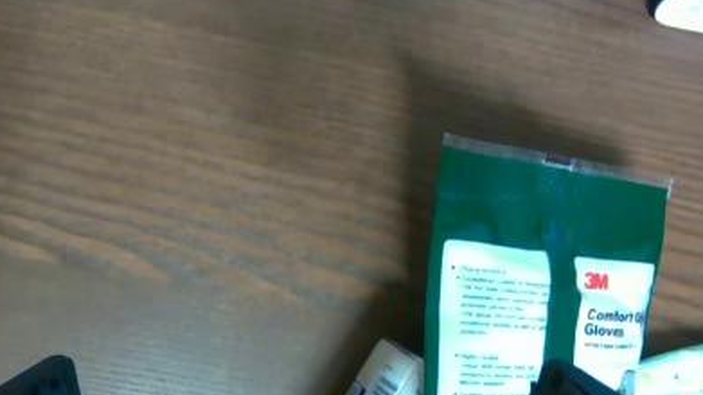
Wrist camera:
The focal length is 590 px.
(1) distance from camera to the spot at x=58, y=133?
A. 7.3 cm
B. 63.0 cm
C. 30.7 cm
D. 14.9 cm
Solution: C.
(2) So how far away from us is the spot at x=51, y=185 in this picture?
A. 30.3 cm
B. 65.6 cm
C. 6.5 cm
D. 14.0 cm
Solution: A.
(3) What's the straight distance from the spot at x=560, y=79 over to the spot at x=622, y=216?
A. 61.3 cm
B. 18.4 cm
C. 10.1 cm
D. 33.6 cm
Solution: C.
(4) Checking: how far is the spot at x=56, y=288 from my camera right now?
A. 9.9 cm
B. 17.2 cm
C. 5.7 cm
D. 29.8 cm
Solution: D.
